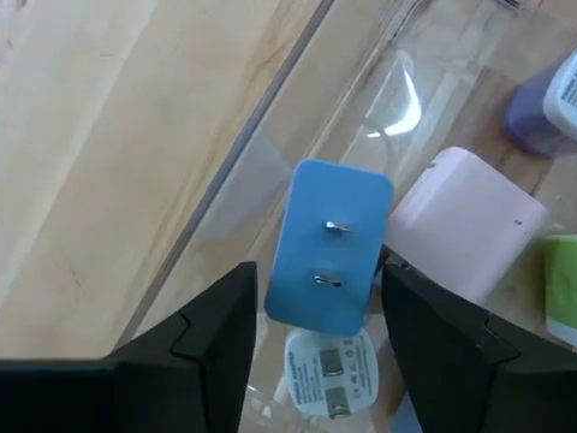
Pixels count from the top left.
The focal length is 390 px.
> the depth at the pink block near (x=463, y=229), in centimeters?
Around 13.3cm.
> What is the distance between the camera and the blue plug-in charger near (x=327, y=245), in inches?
About 4.3in from the camera.
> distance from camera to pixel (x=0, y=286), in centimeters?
About 18.5cm.
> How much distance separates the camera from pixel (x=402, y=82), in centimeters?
The depth is 17.0cm.
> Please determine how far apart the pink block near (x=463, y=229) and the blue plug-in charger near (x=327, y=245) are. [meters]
0.054m or so.
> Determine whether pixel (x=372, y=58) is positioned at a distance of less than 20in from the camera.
Yes
